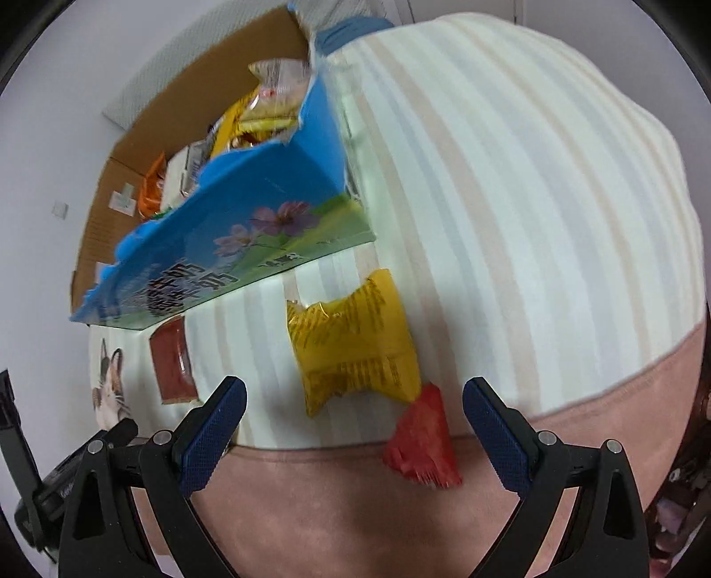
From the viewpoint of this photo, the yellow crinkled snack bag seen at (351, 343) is 6.6 inches away.
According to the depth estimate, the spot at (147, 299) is 7.9 inches from the camera.
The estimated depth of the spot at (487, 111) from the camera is 5.9 inches.
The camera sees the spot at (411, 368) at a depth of 6.1 inches.
